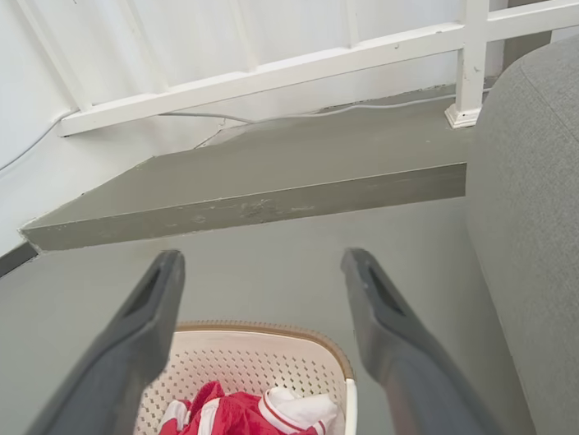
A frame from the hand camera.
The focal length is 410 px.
Depth ordering question: the spot at column 507, row 355 in front of the spot at column 194, row 222 relative to the camera? Reply YES or NO.
Answer: YES.
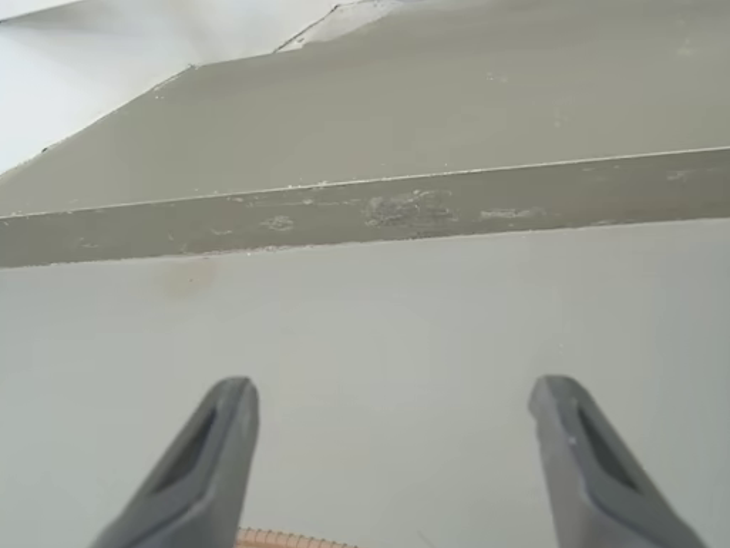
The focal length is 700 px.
Depth ordering question: the spot at column 441, row 487 in front of the spot at column 586, row 81 relative to the camera? Reply YES or NO.
Answer: YES.
